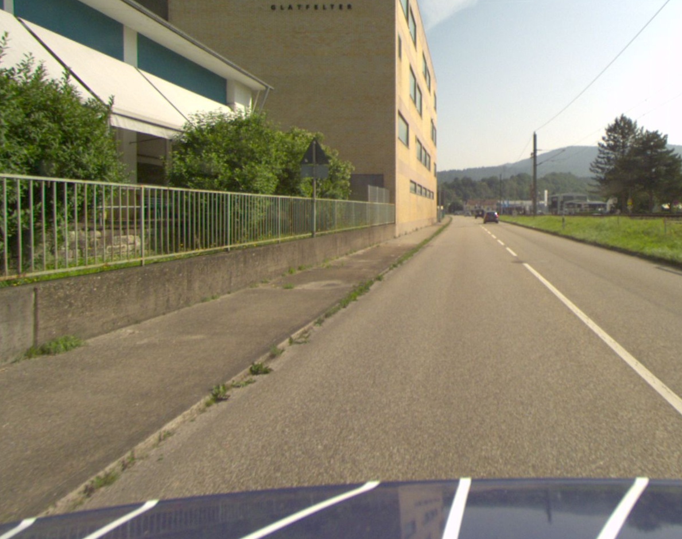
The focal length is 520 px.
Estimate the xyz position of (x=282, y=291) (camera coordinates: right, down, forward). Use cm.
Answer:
(-103, 42, 1114)

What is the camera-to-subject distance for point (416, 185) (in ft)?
133

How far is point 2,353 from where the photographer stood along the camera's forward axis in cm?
578

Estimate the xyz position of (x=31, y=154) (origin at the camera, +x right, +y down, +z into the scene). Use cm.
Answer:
(-356, -143, 725)

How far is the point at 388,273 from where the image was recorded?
1423 cm

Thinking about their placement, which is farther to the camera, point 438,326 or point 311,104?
point 311,104

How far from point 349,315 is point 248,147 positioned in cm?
704

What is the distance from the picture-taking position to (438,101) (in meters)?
64.8

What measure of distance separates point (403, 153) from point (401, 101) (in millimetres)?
3048

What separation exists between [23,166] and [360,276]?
7847 mm

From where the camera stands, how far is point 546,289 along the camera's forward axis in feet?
34.2

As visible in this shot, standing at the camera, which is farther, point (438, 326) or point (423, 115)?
point (423, 115)

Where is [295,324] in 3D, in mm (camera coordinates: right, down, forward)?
(-559, 790, 8248)

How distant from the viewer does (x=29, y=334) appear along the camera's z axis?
6.07 m

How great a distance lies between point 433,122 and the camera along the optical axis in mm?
59660

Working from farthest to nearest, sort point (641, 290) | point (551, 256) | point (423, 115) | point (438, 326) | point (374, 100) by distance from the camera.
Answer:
point (423, 115), point (374, 100), point (551, 256), point (641, 290), point (438, 326)

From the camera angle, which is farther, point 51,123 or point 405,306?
point 405,306

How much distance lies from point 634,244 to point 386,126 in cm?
1628

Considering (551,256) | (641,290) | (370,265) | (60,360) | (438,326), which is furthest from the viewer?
(551,256)

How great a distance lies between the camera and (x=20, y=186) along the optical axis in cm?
717

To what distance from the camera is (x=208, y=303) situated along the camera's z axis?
30.6 ft

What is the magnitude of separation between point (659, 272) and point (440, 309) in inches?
281

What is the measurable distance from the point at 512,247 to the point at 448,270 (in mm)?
8548
